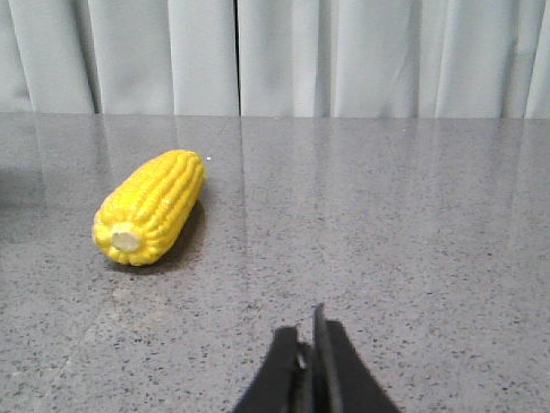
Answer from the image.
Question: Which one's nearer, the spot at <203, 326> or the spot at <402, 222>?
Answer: spot at <203, 326>

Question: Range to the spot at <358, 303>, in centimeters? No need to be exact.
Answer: 32

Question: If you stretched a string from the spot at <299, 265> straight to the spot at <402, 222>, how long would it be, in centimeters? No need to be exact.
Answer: 11

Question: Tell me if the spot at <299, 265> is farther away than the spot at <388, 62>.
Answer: No.

